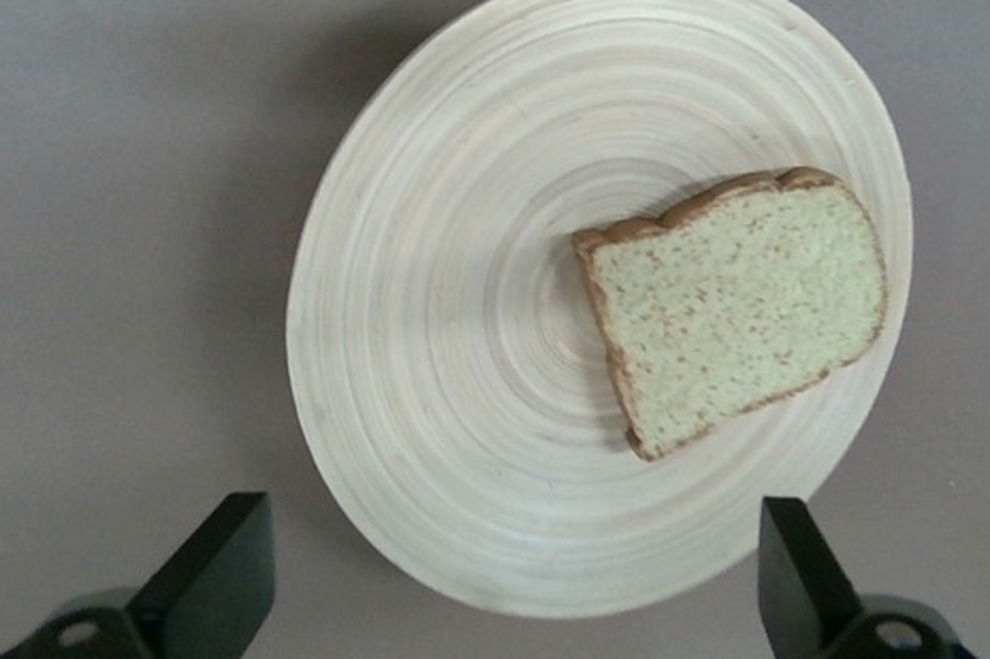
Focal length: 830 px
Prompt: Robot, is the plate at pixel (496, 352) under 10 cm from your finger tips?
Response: no

